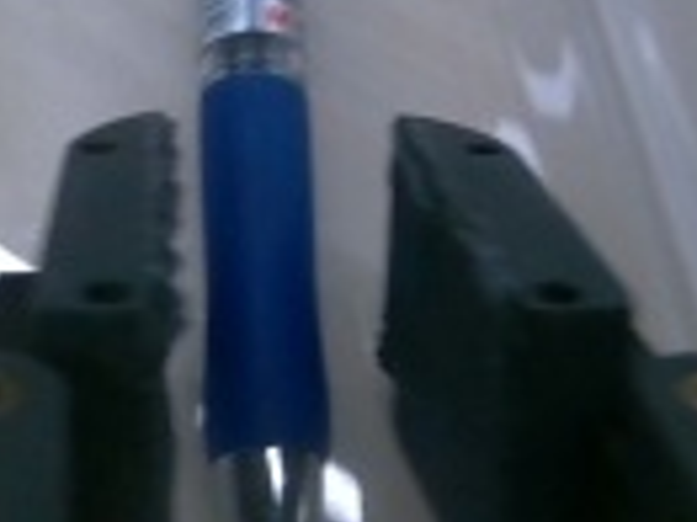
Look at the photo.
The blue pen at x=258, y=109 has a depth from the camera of 99 mm.
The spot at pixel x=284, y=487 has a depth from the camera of 88 mm.
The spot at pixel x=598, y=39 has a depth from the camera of 139 mm.
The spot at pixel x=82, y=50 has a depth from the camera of 133 mm.
